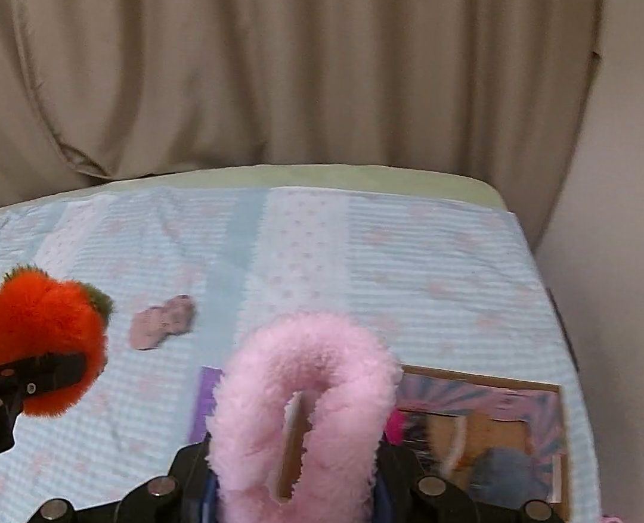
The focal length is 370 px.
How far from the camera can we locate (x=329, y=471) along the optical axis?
0.262 feet

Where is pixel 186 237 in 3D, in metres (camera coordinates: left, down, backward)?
(0.260, -0.051, -0.679)

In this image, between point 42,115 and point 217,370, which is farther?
point 42,115

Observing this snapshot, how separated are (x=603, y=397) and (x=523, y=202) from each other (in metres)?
0.484

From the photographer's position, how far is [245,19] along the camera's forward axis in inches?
26.08

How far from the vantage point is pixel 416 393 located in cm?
39.1

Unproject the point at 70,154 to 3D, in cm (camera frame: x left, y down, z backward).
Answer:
(65.9, -31.9, -79.3)

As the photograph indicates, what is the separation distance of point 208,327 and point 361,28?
64.4 centimetres

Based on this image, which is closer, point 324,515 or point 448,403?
point 324,515

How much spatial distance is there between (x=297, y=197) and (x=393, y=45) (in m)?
0.393

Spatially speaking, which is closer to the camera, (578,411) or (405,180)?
(578,411)

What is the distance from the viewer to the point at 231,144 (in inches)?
33.71

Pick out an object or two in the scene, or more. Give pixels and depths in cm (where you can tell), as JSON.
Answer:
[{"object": "bed", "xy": [351, 250], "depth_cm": 63.4}, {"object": "cardboard box", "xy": [499, 442]}, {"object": "pink fluffy ring", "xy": [351, 382]}]

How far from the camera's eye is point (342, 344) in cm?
9.3

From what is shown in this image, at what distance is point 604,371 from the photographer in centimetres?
53.6

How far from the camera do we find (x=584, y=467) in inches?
13.20

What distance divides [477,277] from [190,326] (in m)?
0.471

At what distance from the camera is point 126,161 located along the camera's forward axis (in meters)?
0.843
